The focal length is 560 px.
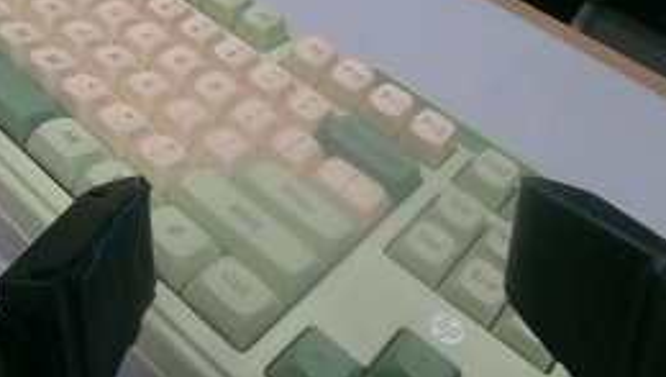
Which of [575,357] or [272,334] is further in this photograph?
[272,334]

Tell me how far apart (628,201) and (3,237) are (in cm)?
28.0

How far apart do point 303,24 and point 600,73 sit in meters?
0.214

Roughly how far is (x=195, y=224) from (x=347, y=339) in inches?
2.13

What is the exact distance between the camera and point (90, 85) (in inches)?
7.18

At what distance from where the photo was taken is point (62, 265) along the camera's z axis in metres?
0.066

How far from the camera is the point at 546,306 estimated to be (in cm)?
9.1

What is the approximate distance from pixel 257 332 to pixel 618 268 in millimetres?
91

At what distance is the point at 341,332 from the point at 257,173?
0.184ft

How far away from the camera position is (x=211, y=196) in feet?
0.532

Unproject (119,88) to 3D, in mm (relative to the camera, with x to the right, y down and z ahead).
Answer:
(-75, -35, 189)

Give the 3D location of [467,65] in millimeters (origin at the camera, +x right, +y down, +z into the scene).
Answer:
(80, -74, 345)

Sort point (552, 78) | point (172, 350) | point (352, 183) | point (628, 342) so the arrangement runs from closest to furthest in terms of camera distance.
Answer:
point (628, 342)
point (172, 350)
point (352, 183)
point (552, 78)

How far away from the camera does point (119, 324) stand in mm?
78

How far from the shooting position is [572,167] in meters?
0.298

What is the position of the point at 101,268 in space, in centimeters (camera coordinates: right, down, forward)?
(-3.1, 1.1, 7.2)

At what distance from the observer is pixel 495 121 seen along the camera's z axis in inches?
12.09

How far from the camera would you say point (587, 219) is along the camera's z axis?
0.275 feet

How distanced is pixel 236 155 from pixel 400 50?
0.186 m

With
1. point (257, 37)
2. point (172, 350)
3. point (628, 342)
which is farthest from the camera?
point (257, 37)

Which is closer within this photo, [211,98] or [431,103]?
[211,98]

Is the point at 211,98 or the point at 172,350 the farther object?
the point at 211,98

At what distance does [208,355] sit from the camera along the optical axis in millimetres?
136
